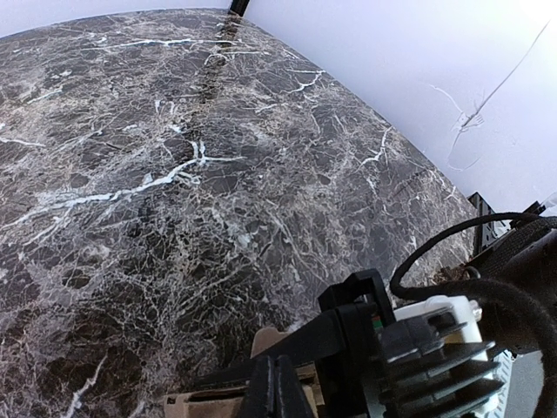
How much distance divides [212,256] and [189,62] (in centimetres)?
29.4

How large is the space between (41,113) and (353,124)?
0.424 m

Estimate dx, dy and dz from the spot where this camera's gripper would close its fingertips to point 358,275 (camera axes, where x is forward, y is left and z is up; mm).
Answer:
(48, -40, 22)

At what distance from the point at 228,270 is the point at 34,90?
0.286m

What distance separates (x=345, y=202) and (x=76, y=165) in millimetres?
270

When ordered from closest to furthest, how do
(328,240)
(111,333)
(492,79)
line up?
1. (111,333)
2. (328,240)
3. (492,79)

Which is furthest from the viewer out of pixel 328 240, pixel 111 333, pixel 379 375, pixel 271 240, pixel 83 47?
pixel 83 47

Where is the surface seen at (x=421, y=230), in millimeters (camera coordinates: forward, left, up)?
(357, -197, -26)

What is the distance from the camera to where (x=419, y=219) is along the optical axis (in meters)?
0.370

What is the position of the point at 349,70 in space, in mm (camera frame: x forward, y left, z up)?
(593, -172, 308)

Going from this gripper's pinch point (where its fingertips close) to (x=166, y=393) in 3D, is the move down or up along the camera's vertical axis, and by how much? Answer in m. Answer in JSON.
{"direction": "down", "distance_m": 0.056}

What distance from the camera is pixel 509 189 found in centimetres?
49.4

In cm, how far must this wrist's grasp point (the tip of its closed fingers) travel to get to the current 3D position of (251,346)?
10.7

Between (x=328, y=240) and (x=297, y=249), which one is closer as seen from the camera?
(x=297, y=249)

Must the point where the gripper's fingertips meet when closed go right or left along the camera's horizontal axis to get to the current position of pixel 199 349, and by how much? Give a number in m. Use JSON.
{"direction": "left", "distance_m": 0.049}

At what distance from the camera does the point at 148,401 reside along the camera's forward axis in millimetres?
142

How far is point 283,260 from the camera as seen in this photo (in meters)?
0.244

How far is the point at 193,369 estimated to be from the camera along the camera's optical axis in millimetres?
166

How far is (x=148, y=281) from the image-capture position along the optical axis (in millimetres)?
188

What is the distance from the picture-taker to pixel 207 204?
0.247 m

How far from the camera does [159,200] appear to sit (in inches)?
9.03

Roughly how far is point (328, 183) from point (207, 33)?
14.08 inches

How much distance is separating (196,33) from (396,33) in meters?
0.389

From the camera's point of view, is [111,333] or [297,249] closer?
[111,333]

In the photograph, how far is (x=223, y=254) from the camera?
8.84 inches

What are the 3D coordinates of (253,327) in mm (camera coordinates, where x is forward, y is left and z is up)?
(199, 12, -82)
